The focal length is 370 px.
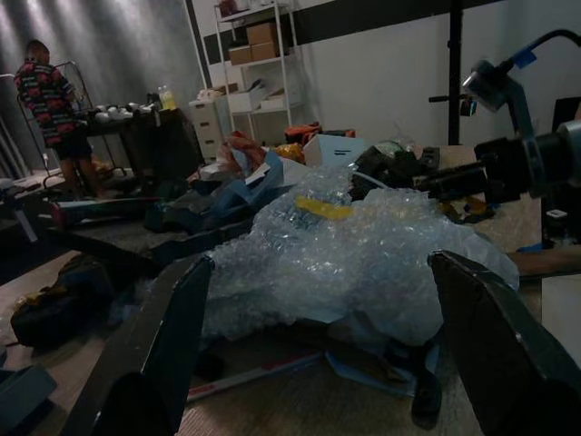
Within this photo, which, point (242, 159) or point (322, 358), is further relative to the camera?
point (242, 159)

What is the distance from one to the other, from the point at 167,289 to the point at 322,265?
0.183 meters

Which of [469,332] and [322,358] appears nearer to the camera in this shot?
[469,332]

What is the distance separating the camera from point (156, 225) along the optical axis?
35.1 cm

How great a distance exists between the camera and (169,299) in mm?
78

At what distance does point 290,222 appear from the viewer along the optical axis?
0.276 m

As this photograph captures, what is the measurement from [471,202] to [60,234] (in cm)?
52.9

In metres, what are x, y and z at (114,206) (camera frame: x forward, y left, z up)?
(0.473, 0.228, 0.010)

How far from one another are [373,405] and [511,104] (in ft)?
0.922

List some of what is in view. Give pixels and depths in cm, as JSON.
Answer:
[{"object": "bubble wrap", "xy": [353, 263], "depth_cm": 25.7}]

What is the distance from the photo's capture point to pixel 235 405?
0.288m

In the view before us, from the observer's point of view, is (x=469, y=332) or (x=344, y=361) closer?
(x=469, y=332)

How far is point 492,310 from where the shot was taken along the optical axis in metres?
0.076

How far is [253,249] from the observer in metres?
0.263

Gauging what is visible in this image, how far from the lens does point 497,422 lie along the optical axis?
0.073m

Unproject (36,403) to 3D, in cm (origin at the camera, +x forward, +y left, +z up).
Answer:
(30.7, 21.3, -15.8)

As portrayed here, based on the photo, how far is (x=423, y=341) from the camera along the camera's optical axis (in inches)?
10.78

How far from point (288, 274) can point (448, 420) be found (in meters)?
0.144
